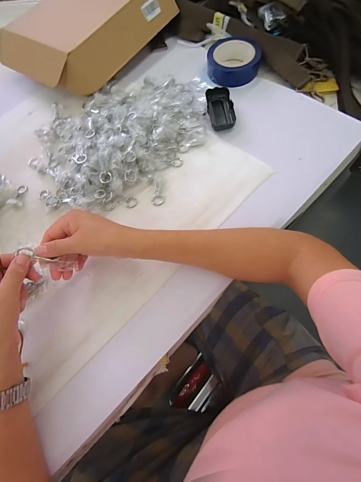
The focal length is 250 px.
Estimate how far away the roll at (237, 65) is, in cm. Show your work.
Endpoints: (206, 61), (260, 61)
True size ≈ 12.6 cm
Size in pixels = 260 - 206 = 54 px
Depth = focal length × true size / size in pixels = 250 × 12.6 / 54 = 58.3 cm
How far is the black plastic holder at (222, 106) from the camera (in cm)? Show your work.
Endpoints: (216, 87), (224, 130)
True size ≈ 9.5 cm
Size in pixels = √((224 - 216)² + (130 - 87)²) = 44 px
Depth = focal length × true size / size in pixels = 250 × 9.5 / 44 = 54.0 cm
